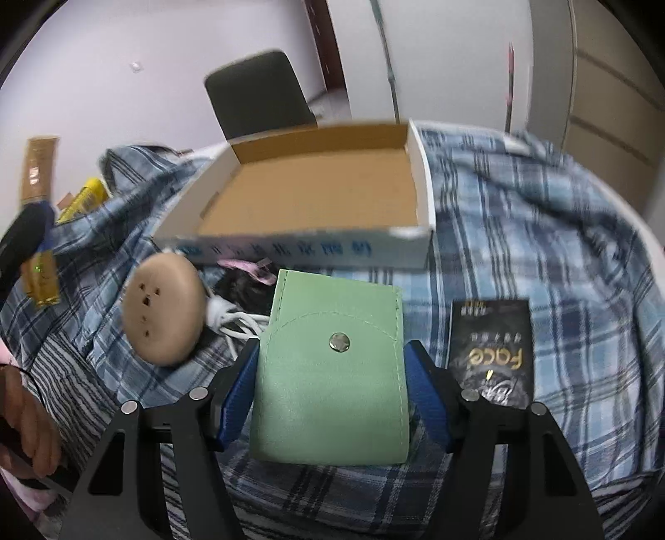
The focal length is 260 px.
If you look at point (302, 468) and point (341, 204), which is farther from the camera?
point (341, 204)

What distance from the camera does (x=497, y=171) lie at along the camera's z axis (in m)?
0.204

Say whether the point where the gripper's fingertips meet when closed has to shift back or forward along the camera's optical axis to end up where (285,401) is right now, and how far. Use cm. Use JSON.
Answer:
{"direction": "back", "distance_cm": 3.1}

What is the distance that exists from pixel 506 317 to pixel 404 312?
64mm

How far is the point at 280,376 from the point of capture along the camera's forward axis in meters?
0.104

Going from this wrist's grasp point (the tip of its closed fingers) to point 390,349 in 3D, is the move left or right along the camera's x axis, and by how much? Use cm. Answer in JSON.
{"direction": "right", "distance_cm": 2.8}

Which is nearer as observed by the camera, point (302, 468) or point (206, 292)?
point (302, 468)

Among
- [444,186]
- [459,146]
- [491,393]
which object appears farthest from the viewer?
[459,146]

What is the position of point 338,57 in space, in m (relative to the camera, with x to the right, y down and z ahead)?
(0.106, -3.205, 2.697)

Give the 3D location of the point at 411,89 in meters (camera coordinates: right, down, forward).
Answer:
(0.395, -0.919, 0.955)

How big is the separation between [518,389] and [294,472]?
118mm

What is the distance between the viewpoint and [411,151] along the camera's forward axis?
0.237 m

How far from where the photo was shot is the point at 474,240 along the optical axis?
171mm

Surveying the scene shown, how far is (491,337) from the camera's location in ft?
0.355

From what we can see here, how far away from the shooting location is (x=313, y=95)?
291.5cm

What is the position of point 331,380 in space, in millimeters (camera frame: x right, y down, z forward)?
(0, 45, 106)

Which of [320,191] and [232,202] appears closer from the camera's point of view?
[320,191]

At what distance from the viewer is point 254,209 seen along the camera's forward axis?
0.819 ft

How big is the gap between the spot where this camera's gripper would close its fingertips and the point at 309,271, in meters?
0.075

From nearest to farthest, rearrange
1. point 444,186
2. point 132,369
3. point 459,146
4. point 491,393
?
point 491,393, point 132,369, point 444,186, point 459,146

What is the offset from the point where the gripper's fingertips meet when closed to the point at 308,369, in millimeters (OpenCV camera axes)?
(-11, 4, -21)

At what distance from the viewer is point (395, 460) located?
0.087 meters

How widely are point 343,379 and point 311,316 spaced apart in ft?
0.113

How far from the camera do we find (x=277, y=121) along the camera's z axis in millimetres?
935

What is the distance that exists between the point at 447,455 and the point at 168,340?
7.01 inches

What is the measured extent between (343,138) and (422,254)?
0.640ft

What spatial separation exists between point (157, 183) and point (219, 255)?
19.5 centimetres
